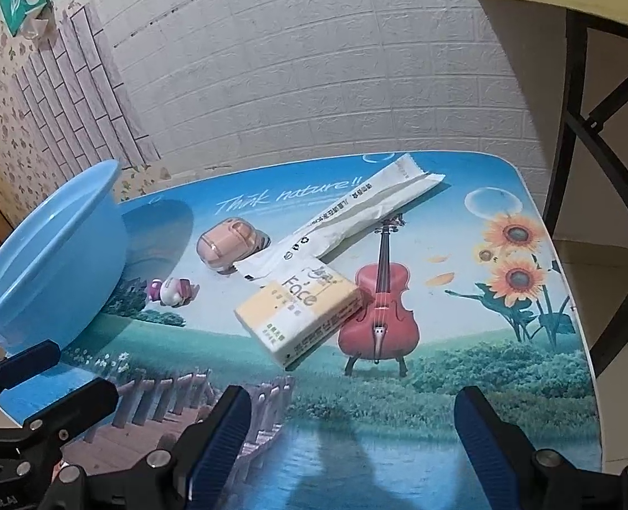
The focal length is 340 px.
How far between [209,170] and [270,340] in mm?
887

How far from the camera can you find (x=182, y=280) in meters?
0.251

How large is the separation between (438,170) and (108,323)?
340mm

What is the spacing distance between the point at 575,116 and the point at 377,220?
50.0 cm

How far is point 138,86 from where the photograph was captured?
30.87 inches

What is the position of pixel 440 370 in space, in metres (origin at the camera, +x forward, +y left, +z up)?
(0.159, -0.065, -0.059)

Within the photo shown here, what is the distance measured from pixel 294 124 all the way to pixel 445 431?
777 millimetres

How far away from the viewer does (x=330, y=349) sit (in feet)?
0.615

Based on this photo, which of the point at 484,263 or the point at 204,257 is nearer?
the point at 484,263

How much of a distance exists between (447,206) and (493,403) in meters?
0.170

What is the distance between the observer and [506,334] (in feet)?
0.534

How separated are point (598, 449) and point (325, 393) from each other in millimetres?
147

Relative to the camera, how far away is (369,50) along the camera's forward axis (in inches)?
24.12

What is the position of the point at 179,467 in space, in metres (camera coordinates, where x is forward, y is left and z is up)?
(0.068, 0.036, -0.051)

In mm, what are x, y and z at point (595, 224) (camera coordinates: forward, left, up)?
(687, -757, 114)

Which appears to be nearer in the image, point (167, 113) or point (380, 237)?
point (380, 237)

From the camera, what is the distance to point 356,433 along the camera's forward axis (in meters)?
0.146

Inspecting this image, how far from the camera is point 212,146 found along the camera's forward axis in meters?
0.891

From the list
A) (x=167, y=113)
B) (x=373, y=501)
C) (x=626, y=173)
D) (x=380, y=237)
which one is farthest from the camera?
(x=167, y=113)

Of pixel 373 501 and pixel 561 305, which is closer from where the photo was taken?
pixel 373 501

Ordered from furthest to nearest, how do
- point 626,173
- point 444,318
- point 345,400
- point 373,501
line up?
point 626,173 > point 444,318 > point 345,400 > point 373,501

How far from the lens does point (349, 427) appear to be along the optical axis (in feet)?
0.489

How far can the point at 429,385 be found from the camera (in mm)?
155
